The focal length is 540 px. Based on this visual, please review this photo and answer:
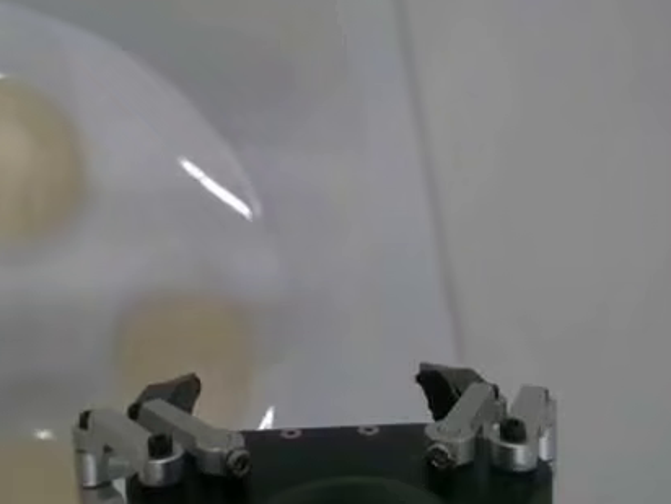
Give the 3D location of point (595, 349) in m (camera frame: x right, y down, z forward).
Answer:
(0.205, 0.078, 0.446)

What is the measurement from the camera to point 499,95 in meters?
0.498

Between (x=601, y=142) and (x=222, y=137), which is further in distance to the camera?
(x=601, y=142)

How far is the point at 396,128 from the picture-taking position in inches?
21.05

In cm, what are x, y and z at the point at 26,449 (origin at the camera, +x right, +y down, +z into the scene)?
(-15.0, 9.6, 24.5)

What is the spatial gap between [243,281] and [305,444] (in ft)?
0.711

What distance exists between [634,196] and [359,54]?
264 millimetres

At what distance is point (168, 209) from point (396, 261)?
0.766ft

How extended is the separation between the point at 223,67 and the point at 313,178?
0.111m

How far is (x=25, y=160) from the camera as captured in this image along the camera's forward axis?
0.273 meters

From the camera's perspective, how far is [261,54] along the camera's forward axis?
1.393 feet

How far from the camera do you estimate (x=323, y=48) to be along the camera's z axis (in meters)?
0.480

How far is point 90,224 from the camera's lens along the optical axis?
29.6 centimetres

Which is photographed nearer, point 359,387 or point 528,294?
point 359,387

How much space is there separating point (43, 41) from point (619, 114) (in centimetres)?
40.1

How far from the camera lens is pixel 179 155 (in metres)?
0.336

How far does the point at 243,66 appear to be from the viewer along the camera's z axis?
409 millimetres

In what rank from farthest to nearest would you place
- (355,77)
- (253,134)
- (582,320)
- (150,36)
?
1. (355,77)
2. (582,320)
3. (253,134)
4. (150,36)

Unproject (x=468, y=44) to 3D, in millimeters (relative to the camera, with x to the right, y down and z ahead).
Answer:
(123, -194, 518)

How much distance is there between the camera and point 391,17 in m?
0.564

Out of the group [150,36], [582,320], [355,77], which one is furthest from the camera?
[355,77]

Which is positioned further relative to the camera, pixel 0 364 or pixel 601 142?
pixel 601 142

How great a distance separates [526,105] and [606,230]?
0.126 metres
